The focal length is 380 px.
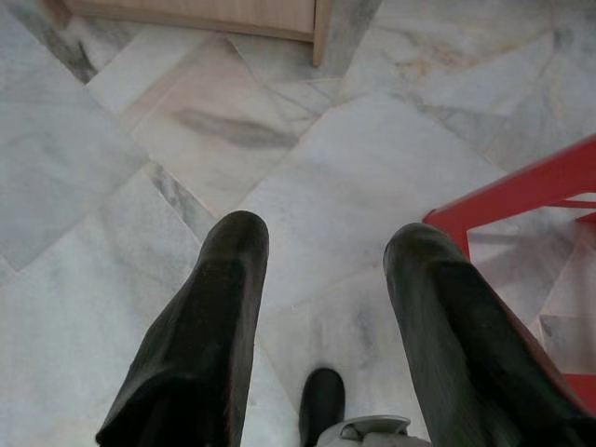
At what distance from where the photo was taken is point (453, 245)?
8.4 cm

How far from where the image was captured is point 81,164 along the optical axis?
0.75 metres

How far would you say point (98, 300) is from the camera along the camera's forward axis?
2.215 feet

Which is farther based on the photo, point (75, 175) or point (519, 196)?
point (75, 175)

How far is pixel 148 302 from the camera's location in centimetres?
67.2

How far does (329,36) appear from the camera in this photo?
32.62 inches

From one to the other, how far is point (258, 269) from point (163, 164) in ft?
2.33

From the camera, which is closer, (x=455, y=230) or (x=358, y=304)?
(x=455, y=230)

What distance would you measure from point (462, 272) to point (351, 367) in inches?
24.21

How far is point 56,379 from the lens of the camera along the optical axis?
643 mm

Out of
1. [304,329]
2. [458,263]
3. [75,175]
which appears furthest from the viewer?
[75,175]

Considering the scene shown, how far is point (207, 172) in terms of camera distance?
29.06 inches

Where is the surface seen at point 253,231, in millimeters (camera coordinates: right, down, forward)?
(-11, 2, 97)

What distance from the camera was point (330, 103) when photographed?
78.2cm

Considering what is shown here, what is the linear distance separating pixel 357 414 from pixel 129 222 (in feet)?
1.72

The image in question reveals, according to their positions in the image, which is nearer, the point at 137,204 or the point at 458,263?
the point at 458,263

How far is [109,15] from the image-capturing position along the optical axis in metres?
0.81

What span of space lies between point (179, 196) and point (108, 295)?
216 millimetres

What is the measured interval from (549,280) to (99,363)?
0.80m

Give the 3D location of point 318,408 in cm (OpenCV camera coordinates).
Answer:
(3.2, 28.5, 59.1)

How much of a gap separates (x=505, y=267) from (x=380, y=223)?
0.24 m

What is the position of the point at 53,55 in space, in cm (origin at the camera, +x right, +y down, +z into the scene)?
(-53.2, -37.0, 83.0)

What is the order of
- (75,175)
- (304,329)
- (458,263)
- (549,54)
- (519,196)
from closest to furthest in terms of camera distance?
(458,263), (519,196), (304,329), (75,175), (549,54)
